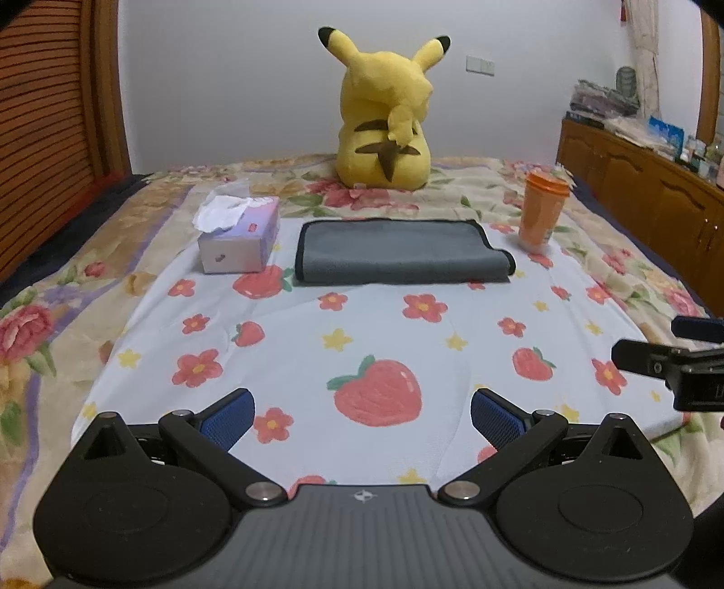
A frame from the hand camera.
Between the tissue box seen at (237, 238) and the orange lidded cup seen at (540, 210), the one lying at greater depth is the orange lidded cup.
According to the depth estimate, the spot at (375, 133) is 0.703m from the camera.
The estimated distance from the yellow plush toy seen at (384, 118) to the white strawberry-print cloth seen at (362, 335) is 0.583m.
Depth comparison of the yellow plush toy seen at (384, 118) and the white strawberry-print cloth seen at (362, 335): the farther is the yellow plush toy.
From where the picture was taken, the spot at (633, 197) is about 1.137m away.
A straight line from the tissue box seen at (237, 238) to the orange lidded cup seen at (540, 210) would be 0.467m long.
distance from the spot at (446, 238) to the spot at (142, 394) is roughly 0.468m
